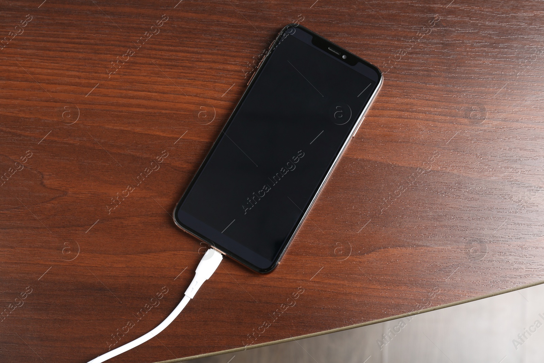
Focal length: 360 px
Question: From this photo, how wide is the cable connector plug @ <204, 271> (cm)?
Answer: 1.0 cm

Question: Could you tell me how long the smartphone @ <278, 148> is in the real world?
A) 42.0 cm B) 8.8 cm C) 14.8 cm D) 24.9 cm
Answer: C

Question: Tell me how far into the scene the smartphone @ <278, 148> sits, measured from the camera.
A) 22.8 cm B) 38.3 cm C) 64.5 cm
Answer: A

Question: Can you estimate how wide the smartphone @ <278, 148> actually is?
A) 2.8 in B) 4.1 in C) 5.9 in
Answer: A

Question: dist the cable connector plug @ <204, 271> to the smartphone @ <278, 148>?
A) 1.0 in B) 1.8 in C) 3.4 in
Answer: C

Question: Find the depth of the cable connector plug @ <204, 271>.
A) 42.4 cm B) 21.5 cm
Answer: B

